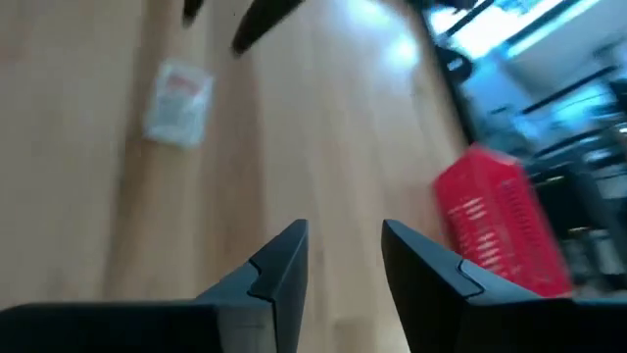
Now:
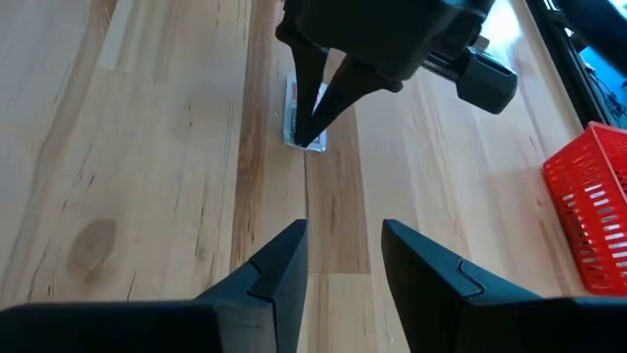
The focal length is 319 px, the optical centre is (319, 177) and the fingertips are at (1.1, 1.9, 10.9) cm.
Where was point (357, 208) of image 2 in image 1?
[258, 213]
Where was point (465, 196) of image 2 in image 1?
[366, 207]
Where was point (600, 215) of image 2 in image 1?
[479, 229]
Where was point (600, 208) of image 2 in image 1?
[479, 223]
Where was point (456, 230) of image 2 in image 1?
[357, 240]
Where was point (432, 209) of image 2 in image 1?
[335, 217]
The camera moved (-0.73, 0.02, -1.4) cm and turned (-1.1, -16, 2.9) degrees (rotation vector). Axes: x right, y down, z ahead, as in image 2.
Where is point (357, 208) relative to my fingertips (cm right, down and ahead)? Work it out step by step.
In image 1: (258, 213)
Lens distortion: small
Without the rotation = (258, 213) rotated by (1.1, 16, -2.9) degrees = (350, 207)
Disparity in x = 350 − 357 = -7 px, too small to triangulate
Depth ≈ 22.0 cm
Right of the camera = (x − centre x) × depth ÷ focal length = (357 − 319) × 22.0 ÷ 319 = 2.6 cm
Down from the camera = (y − centre y) × depth ÷ focal length = (208 − 177) × 22.0 ÷ 319 = 2.1 cm
From the fingertips = (right, down, depth) − fingertips = (2.6, 2.1, 22.0) − (1.1, 1.9, 10.9) = (1.5, 0.2, 11.1) cm
Between the fingers? no
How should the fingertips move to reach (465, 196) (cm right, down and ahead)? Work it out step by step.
In image 1: (366, 207)
Lens distortion: small
Without the rotation = (366, 207) rotated by (1.1, 16, -2.9) degrees = (465, 198)
Disparity in y = 198 − 196 = 2 px, too small to triangulate
Depth ≈ 26.2 cm
Right of the camera = (x − centre x) × depth ÷ focal length = (465 − 319) × 26.2 ÷ 319 = 12.0 cm
Down from the camera = (y − centre y) × depth ÷ focal length = (196 − 177) × 26.2 ÷ 319 = 1.6 cm
From the fingertips = (right, down, depth) − fingertips = (12.0, 1.6, 26.2) − (1.1, 1.9, 10.9) = (10.9, -0.3, 15.3) cm
Between the fingers? no
